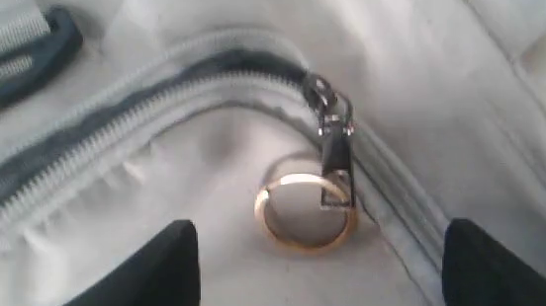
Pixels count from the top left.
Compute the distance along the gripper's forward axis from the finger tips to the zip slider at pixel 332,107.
0.042 meters in the pointing direction.

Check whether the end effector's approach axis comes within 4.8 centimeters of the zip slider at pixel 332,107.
Yes

